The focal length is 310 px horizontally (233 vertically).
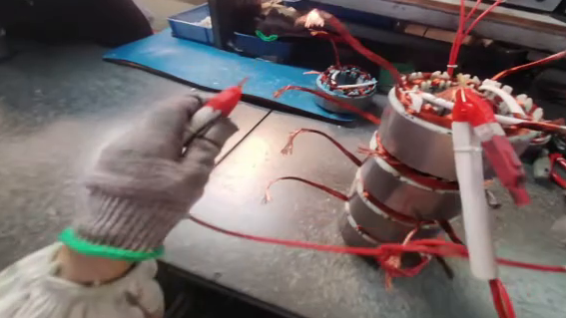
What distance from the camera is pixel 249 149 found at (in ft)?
1.80

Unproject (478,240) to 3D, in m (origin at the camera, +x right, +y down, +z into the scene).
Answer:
(0.107, 0.058, 0.178)

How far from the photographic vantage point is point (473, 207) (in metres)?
0.18

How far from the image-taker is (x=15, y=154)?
0.55 metres

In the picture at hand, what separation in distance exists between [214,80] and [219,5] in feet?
0.79

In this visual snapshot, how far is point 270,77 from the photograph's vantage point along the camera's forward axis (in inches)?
25.56

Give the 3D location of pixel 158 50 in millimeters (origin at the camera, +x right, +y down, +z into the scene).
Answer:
(-310, -352, 758)

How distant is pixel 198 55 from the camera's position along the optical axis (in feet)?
2.42

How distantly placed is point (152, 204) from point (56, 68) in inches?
27.13

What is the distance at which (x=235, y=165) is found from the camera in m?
0.53

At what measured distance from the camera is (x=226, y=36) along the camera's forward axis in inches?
28.57

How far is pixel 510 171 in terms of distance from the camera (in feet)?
0.50

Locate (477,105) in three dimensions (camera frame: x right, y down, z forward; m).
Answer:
(0.113, -0.039, 0.164)

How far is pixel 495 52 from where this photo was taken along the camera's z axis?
1.835 ft

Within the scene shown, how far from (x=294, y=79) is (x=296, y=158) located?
0.23m
